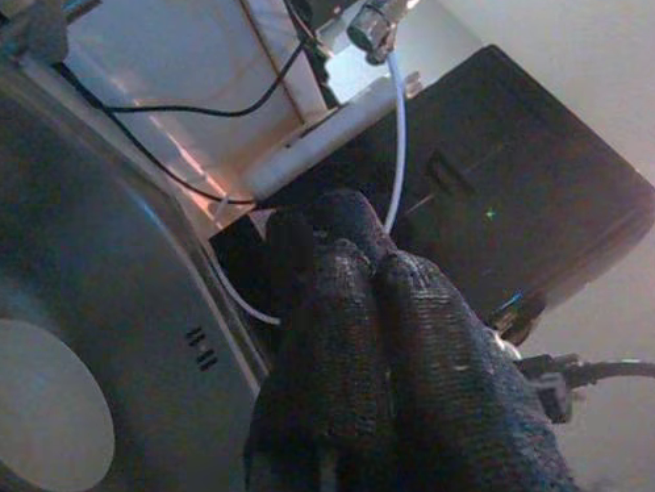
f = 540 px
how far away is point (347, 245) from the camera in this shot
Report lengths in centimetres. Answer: 9.4 centimetres.
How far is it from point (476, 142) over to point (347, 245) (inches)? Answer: 23.7 inches.
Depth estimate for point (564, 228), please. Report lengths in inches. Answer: 23.7 inches.
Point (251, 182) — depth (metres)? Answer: 0.600 metres.
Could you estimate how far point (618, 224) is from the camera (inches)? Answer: 23.3 inches.
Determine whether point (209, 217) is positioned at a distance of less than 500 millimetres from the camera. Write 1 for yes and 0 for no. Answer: 0
